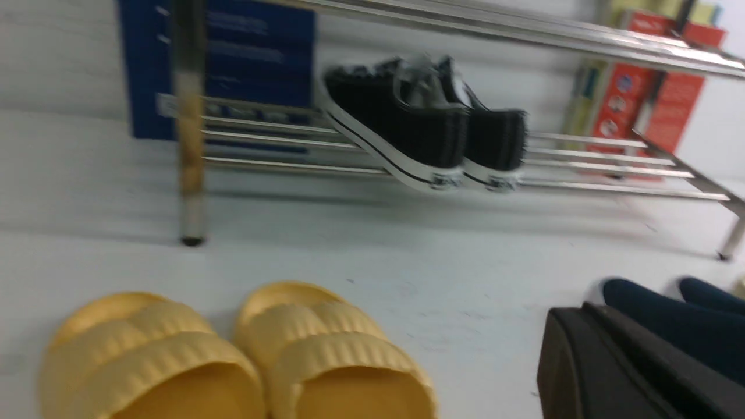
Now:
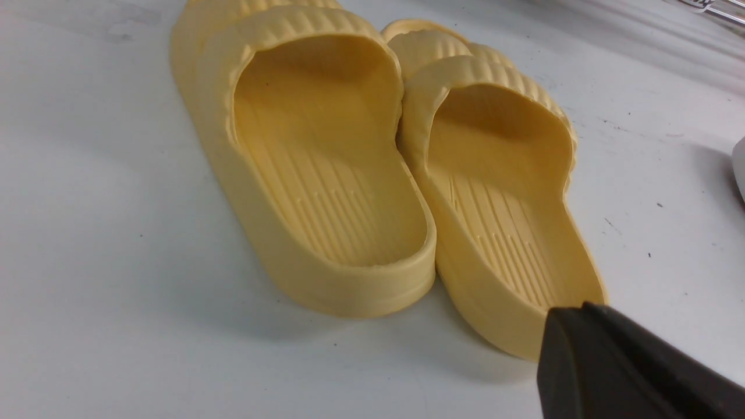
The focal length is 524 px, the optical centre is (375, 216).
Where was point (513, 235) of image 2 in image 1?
out of view
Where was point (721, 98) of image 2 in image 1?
[566, 246]
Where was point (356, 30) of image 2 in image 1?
[202, 359]
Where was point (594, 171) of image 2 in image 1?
[465, 376]
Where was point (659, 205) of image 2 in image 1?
[529, 390]
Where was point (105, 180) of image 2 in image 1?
out of view
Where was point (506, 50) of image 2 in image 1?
[368, 267]
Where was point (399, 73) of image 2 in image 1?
[254, 374]
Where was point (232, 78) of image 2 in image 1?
out of view
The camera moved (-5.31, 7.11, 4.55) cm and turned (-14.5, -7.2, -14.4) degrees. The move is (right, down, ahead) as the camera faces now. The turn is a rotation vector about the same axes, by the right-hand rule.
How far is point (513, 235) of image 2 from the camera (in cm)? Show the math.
Same point in image 1: out of view, so can't triangulate
Depth by eye ≈ 27.0 cm
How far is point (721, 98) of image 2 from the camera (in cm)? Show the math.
Same point in image 1: (566, 246)
Lens distortion: small
Without the rotation = (566, 246) rotated by (14.5, 7.2, 14.4) degrees = (648, 170)
Parallax in x = 648 − 721 = -73 px
Pixels from centre = 648 − 375 = 273 px
Depth = (focal length × move right − pixels from centre × move ahead) / parallax = (524 × (-5.31) − 273 × 4.55) / (-73) = (-2782.44 − 1242.15) / (-73) = -4024.59 / (-73) = 55.1 cm
